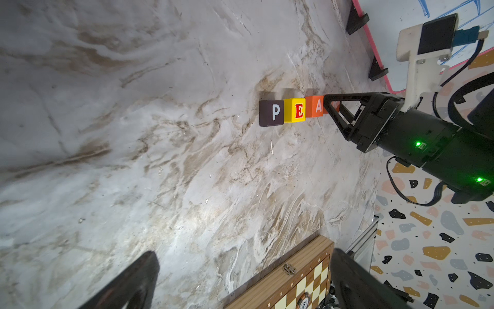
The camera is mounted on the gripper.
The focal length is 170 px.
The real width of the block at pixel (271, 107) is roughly 3.2 centimeters.
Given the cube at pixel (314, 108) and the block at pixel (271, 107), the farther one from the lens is the cube.
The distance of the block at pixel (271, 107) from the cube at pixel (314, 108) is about 9.0 centimeters.
